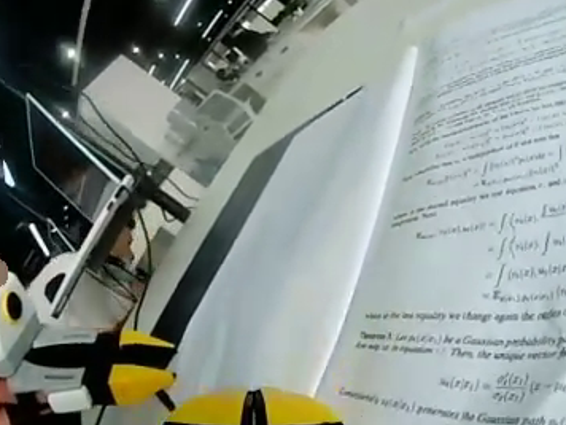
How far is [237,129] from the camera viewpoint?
337.7 centimetres

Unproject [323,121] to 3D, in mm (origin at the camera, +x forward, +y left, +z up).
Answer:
(336, -43, 93)

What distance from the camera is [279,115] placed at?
556mm

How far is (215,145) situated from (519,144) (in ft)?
12.532

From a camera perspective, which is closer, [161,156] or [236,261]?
[236,261]

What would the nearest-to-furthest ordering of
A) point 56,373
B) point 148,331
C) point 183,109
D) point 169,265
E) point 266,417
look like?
point 266,417 → point 56,373 → point 148,331 → point 169,265 → point 183,109

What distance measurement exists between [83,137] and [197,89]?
4.527m

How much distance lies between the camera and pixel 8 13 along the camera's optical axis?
6.411ft

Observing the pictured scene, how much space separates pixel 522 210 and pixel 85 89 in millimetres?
5107

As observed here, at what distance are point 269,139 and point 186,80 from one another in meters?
4.667

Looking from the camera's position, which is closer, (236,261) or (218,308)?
(218,308)

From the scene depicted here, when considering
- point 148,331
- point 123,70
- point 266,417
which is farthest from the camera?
point 123,70

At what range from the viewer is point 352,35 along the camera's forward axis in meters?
0.554

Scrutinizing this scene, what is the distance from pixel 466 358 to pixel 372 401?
0.032 m

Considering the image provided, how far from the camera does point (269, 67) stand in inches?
102.21

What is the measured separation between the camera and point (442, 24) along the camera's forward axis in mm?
260

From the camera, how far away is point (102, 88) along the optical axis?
4.004m

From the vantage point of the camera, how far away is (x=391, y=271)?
0.403ft

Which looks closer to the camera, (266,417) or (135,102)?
(266,417)

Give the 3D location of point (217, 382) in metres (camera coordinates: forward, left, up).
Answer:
(0.168, 0.036, -0.095)

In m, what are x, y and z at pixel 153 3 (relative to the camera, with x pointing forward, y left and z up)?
(3.891, 1.732, 3.051)

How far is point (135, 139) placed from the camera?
4059 millimetres

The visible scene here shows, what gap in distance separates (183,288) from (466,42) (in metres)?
0.349
